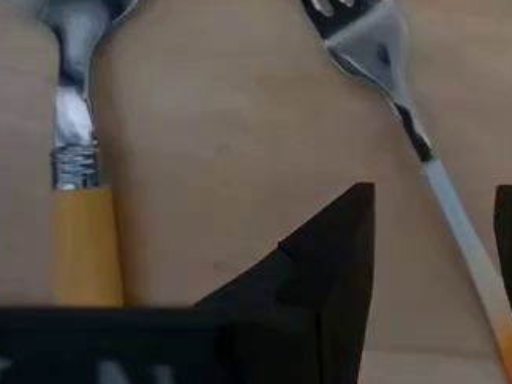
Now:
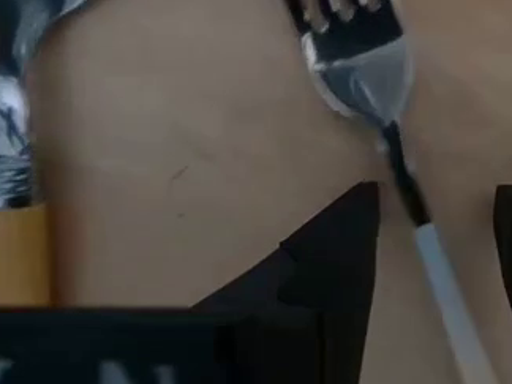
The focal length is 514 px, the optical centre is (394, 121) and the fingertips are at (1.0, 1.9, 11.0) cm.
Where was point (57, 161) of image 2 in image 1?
[117, 148]
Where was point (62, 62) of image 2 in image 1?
[118, 63]
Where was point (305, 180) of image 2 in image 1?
[333, 148]
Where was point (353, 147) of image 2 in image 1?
[369, 111]
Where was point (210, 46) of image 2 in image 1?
[239, 40]
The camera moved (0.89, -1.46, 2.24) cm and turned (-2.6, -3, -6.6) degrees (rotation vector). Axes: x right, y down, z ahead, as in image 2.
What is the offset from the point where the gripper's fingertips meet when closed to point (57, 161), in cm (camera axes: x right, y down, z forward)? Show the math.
In image 1: (117, 148)
Lens distortion: small
With the camera's turn undone = (117, 148) rotated by (2.6, 3, 6.6) degrees = (151, 95)
Disparity in x = 151 - 57 = 94 px
Pixels from centre = 151 - 394 = -243 px
Depth = (focal length * move right - pixels from centre * move ahead) / disparity = (514 * 0.89 - (-243) * 2.24) / 94 = (457.46 - (-544.32)) / 94 = 1001.78 / 94 = 10.7 cm
Right of the camera = (x - centre x) * depth / focal length = (57 - 394) * 10.7 / 514 = -7.0 cm
Down from the camera = (y - centre y) * depth / focal length = (161 - 121) * 10.7 / 514 = 0.8 cm
From the fingertips = (right, down, depth) - fingertips = (-7.0, 0.8, 10.7) - (1.0, 1.9, 11.0) = (-8.0, -1.1, -0.3) cm
Between the fingers? no
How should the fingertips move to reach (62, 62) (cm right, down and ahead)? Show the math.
In image 1: (118, 63)
Lens distortion: small
With the camera's turn undone = (118, 63) rotated by (2.6, 3, 6.6) degrees = (159, 12)
Disparity in x = 159 - 62 = 97 px
Pixels from centre = 159 - 394 = -235 px
Depth = (focal length * move right - pixels from centre * move ahead) / disparity = (514 * 0.89 - (-235) * 2.24) / 97 = (457.46 - (-526.4)) / 97 = 983.86 / 97 = 10.1 cm
Right of the camera = (x - centre x) * depth / focal length = (62 - 394) * 10.1 / 514 = -6.5 cm
Down from the camera = (y - centre y) * depth / focal length = (62 - 121) * 10.1 / 514 = -1.2 cm
From the fingertips = (right, down, depth) - fingertips = (-6.5, -1.2, 10.1) - (1.0, 1.9, 11.0) = (-7.5, -3.1, -0.9) cm
Between the fingers? no
